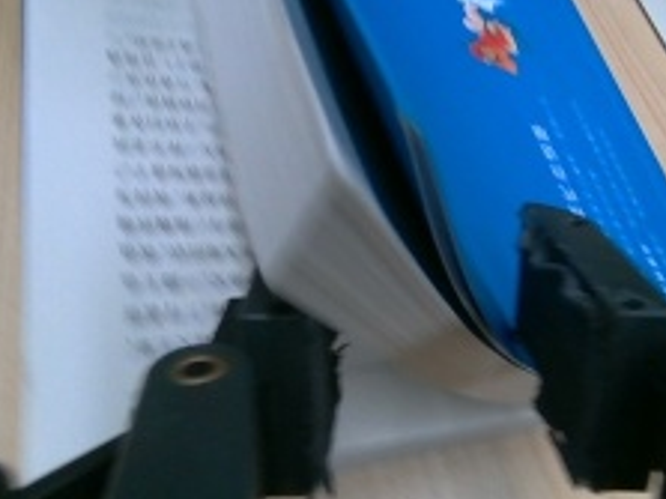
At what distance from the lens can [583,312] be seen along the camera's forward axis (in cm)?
7.7

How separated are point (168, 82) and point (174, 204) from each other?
0.131ft

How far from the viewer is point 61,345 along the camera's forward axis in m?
0.139

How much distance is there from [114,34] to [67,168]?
0.048m

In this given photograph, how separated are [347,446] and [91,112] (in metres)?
0.105

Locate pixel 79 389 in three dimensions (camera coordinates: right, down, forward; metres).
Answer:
(-0.051, 0.028, 0.136)

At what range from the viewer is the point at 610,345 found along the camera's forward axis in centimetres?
7.3

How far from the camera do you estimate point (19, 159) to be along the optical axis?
6.13 inches

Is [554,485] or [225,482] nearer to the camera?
[225,482]

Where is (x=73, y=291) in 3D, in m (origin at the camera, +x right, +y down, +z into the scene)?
(-0.056, 0.009, 0.145)

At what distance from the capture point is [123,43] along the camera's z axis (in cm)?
18.2

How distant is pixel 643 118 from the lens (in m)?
0.244

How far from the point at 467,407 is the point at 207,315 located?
0.218 feet

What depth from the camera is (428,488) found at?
14.9 cm

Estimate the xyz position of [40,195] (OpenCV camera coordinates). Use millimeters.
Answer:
(-67, -13, 153)

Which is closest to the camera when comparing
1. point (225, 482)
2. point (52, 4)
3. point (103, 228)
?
point (225, 482)

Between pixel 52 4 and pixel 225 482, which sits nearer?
pixel 225 482

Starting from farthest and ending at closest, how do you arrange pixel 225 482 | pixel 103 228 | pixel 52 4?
pixel 52 4, pixel 103 228, pixel 225 482

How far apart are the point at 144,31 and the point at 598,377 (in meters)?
0.161

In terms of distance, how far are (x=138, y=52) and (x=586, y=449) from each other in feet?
0.515

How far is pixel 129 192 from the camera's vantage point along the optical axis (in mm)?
161

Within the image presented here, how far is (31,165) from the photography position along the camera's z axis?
156 mm
